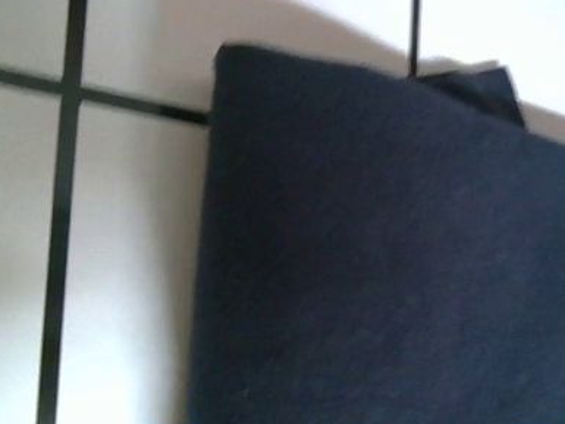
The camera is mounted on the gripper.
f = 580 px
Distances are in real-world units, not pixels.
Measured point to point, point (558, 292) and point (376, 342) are 8.9 cm apart.
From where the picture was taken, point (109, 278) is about 13.4 cm away.
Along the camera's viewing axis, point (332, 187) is 15.0 cm out.
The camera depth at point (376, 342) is 15.8 cm.
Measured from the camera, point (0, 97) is 12.6 cm away.
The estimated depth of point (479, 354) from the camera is 18.2 cm.
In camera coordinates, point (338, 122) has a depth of 15.0 cm.
